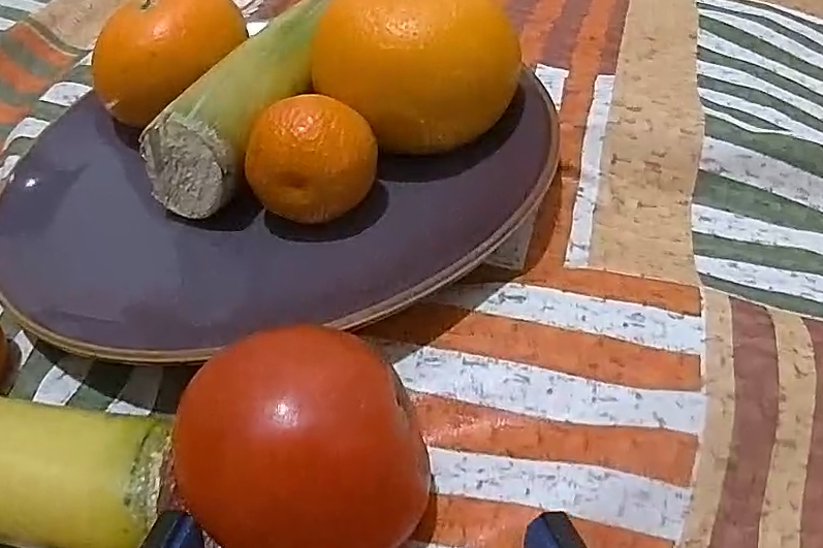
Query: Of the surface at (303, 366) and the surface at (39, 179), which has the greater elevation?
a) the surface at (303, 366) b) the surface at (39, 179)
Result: a
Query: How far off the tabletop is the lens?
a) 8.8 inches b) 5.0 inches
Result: b
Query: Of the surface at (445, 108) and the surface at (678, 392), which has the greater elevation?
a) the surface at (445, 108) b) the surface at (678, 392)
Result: a
